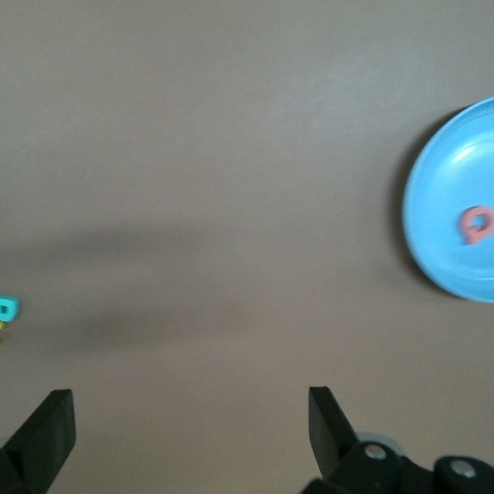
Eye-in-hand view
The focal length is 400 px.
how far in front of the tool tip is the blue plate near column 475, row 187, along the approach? 9.3 inches
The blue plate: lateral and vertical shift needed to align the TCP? right: 10.5 inches / up: 3.7 inches
